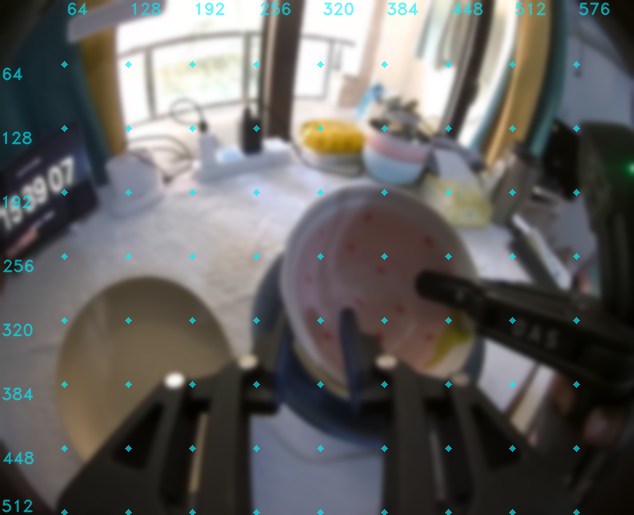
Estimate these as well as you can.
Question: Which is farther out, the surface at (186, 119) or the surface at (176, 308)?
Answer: the surface at (186, 119)

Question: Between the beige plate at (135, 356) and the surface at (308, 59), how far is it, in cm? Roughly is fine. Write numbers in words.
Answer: two hundred thirty-four centimetres

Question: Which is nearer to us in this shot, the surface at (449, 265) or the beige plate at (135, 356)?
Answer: the surface at (449, 265)

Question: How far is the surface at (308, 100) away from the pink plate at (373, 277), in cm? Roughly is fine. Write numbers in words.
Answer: two hundred twenty-four centimetres

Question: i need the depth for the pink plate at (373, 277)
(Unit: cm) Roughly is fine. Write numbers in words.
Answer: seventeen centimetres

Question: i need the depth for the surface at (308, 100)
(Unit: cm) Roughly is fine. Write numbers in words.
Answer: one hundred eighty-nine centimetres

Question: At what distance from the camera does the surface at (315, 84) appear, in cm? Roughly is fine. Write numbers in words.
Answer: one hundred eighty-four centimetres

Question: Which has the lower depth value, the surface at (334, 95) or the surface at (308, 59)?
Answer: the surface at (308, 59)

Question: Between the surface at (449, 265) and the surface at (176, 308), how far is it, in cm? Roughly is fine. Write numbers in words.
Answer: twenty-two centimetres

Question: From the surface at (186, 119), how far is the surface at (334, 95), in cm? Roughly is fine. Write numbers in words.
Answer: one hundred thirty-two centimetres

